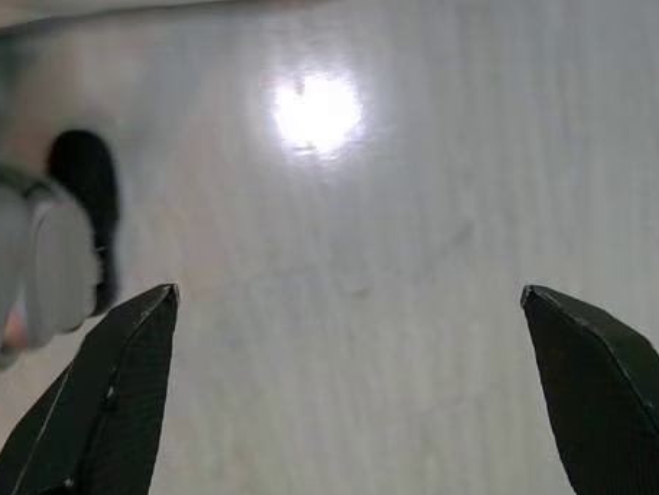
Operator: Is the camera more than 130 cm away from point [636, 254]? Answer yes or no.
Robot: No
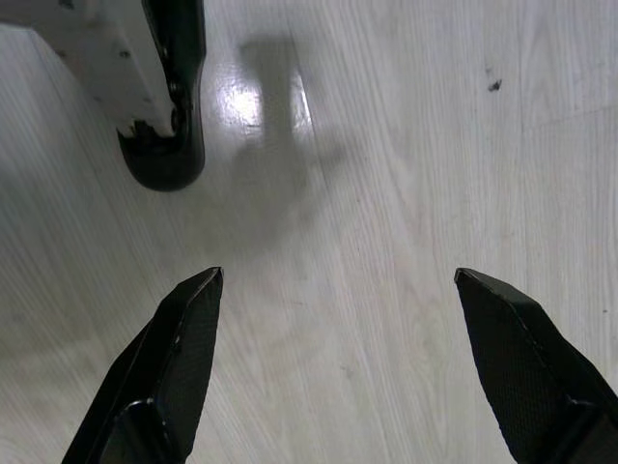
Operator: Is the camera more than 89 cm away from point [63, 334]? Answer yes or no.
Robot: No
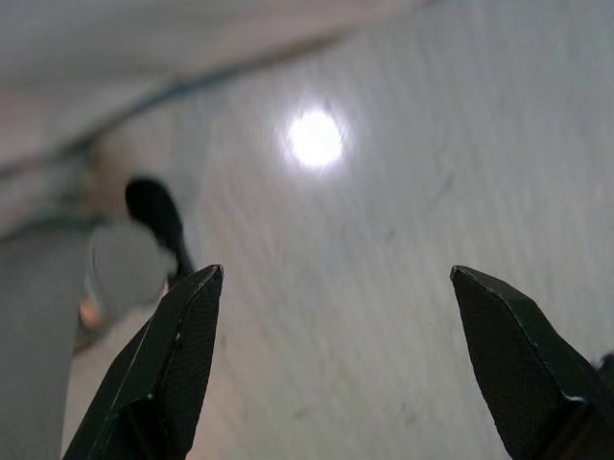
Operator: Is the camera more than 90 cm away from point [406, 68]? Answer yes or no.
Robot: No
